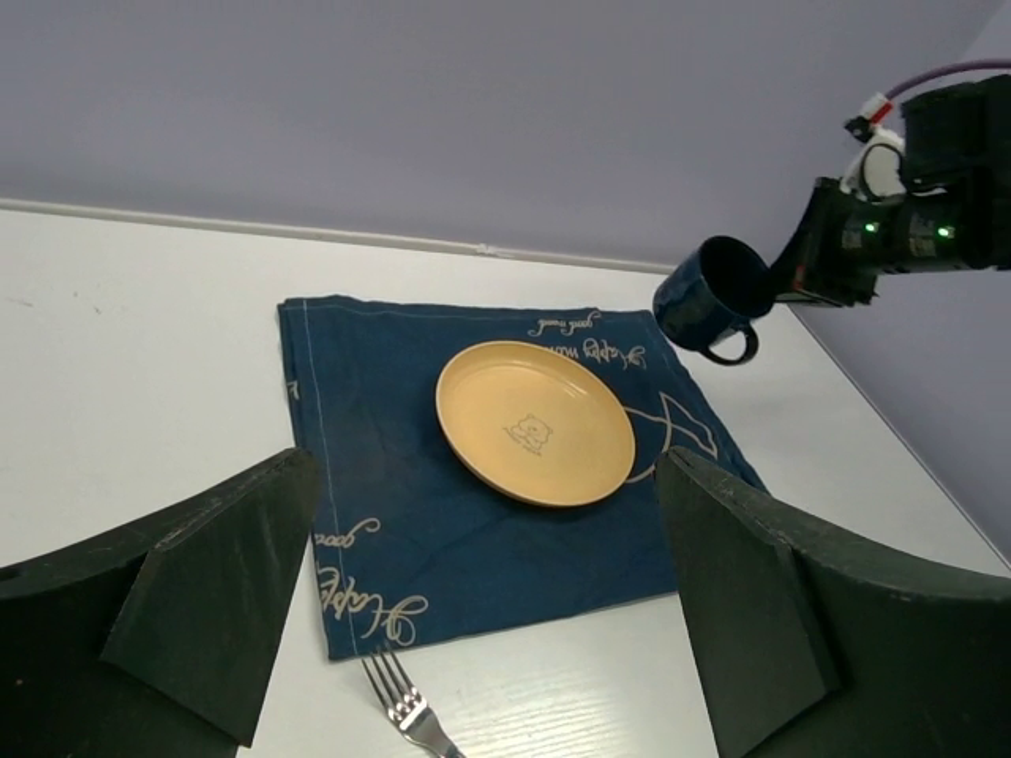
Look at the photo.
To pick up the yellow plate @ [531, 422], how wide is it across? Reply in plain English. The yellow plate @ [531, 422] is roughly 19.6 cm across.
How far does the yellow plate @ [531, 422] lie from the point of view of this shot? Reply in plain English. The camera is separated from the yellow plate @ [531, 422] by 60.4 cm.
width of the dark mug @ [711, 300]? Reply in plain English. The dark mug @ [711, 300] is roughly 9.2 cm across.
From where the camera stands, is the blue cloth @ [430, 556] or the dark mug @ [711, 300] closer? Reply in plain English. Out of the blue cloth @ [430, 556] and the dark mug @ [711, 300], closest to the camera is the blue cloth.
